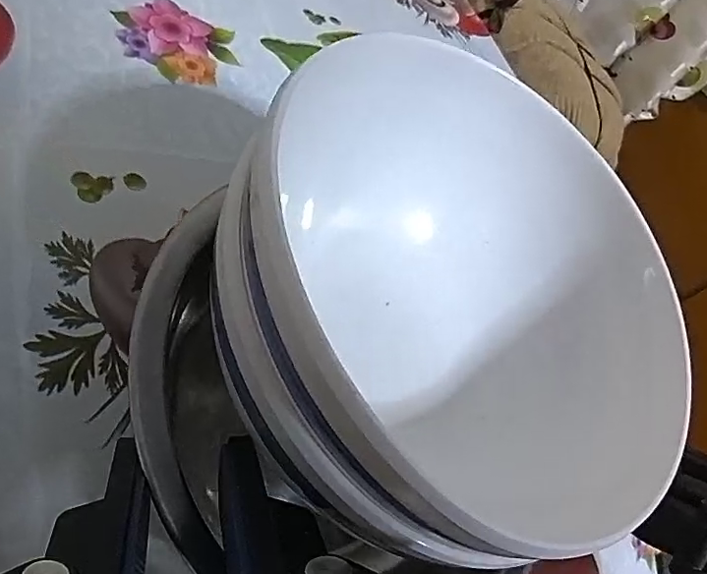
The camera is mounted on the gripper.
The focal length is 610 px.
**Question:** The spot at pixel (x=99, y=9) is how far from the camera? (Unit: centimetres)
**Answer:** 22.0 cm

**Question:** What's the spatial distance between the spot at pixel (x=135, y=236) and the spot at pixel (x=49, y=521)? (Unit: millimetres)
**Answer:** 93 mm

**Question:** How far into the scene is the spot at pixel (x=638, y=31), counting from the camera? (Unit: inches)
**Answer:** 32.6 in

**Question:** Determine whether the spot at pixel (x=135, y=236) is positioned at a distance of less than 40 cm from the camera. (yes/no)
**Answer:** yes

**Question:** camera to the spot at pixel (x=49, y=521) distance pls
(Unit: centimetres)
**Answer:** 13.1 cm

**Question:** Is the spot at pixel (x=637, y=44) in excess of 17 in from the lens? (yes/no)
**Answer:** yes

